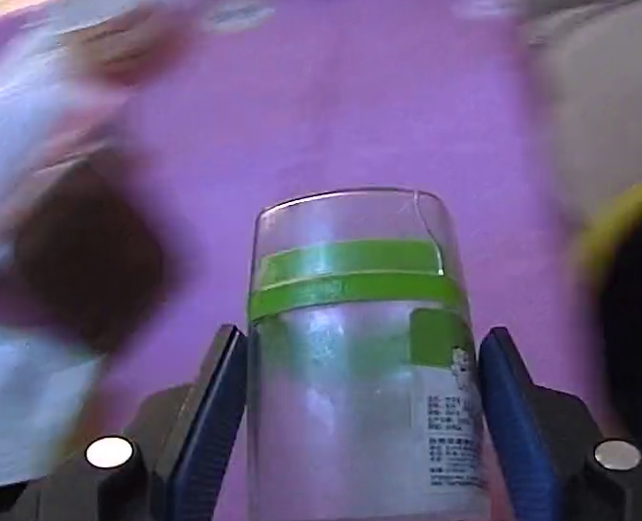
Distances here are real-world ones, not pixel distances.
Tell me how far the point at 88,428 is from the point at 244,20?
268 millimetres

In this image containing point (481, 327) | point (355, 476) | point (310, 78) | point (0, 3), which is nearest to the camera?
point (355, 476)

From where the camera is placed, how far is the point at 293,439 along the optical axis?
0.313 feet

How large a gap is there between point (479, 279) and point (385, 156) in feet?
0.25

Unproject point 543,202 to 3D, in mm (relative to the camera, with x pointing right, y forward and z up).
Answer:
(90, 227, 23)

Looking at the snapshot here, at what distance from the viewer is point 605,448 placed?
73 millimetres

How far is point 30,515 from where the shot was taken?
70mm

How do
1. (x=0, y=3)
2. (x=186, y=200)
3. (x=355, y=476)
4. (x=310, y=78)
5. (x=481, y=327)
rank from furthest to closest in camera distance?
(x=0, y=3) > (x=310, y=78) > (x=186, y=200) > (x=481, y=327) > (x=355, y=476)

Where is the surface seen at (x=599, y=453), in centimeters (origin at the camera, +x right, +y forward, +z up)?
(3.8, 7.3, -2.8)

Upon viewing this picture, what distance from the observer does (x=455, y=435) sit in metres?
0.09

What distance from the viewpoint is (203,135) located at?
0.951 feet

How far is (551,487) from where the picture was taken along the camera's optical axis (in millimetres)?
71

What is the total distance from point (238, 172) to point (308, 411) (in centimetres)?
18.7

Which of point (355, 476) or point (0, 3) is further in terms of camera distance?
point (0, 3)

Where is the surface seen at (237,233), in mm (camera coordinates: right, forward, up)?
(-35, 246, 11)

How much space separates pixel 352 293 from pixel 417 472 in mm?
33

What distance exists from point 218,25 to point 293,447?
1.063 feet

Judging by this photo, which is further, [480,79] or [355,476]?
[480,79]

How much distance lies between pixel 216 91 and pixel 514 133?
0.16m

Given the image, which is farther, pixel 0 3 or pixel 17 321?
pixel 0 3

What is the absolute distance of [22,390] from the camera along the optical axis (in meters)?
0.20

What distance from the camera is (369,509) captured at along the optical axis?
86 millimetres

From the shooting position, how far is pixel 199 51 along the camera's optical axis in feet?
1.11
